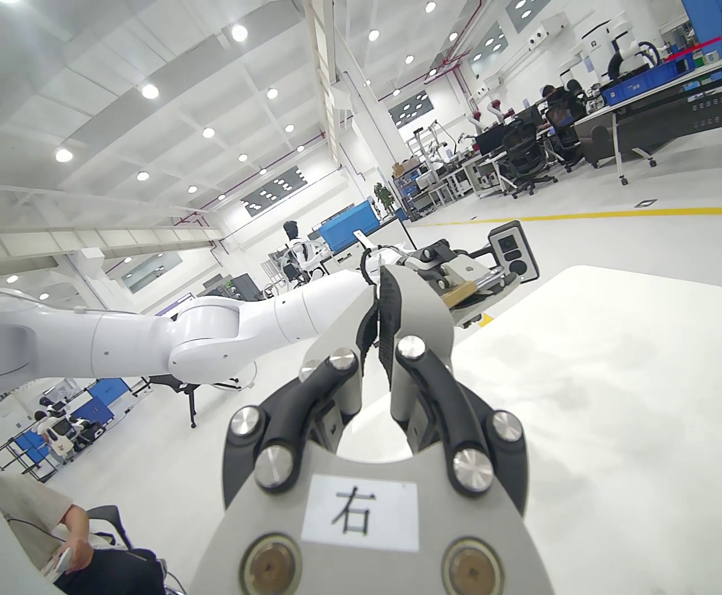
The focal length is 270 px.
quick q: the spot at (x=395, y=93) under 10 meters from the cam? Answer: yep
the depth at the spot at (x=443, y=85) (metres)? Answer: about 6.35 meters
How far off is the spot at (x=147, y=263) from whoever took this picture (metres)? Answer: about 5.84 meters
